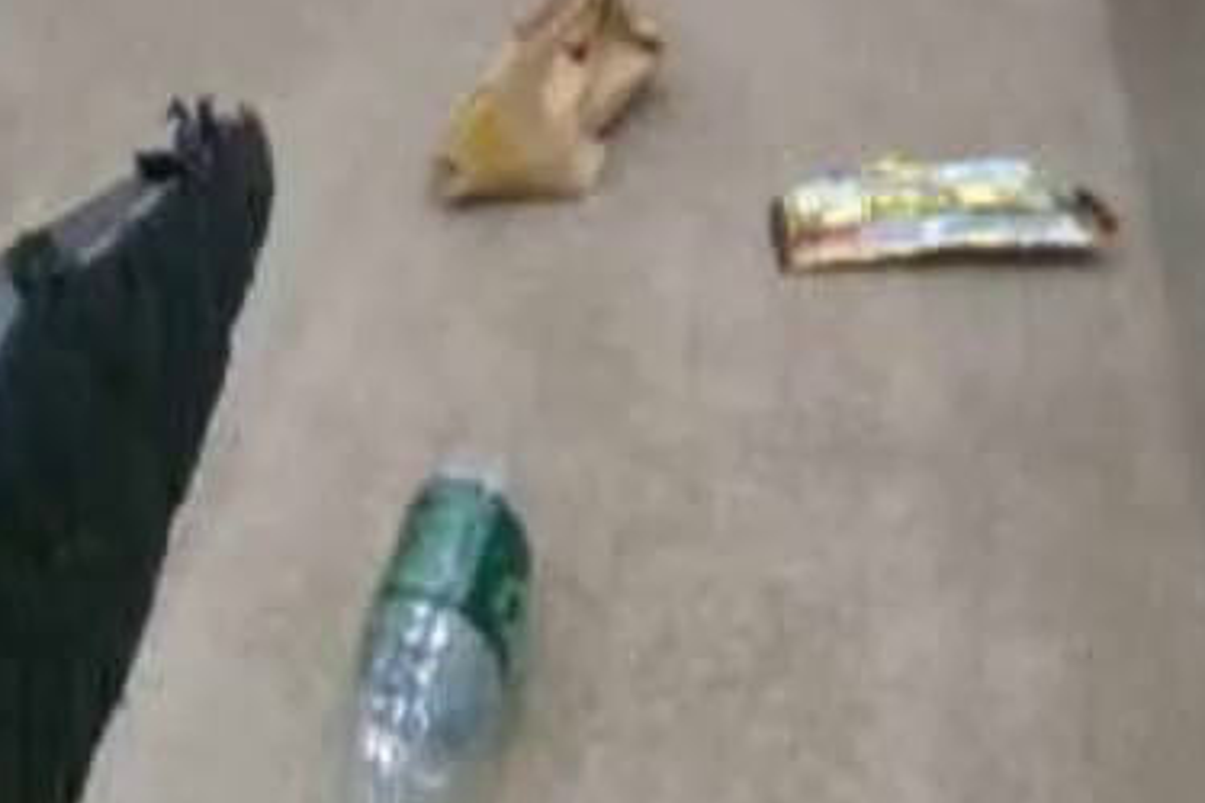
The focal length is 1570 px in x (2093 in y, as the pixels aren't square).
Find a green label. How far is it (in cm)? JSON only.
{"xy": [457, 560], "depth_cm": 62.5}
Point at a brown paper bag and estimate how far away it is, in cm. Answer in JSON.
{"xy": [531, 126], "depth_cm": 92.8}
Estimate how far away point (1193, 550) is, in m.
0.776
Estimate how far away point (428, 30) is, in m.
1.064
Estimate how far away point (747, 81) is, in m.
1.060
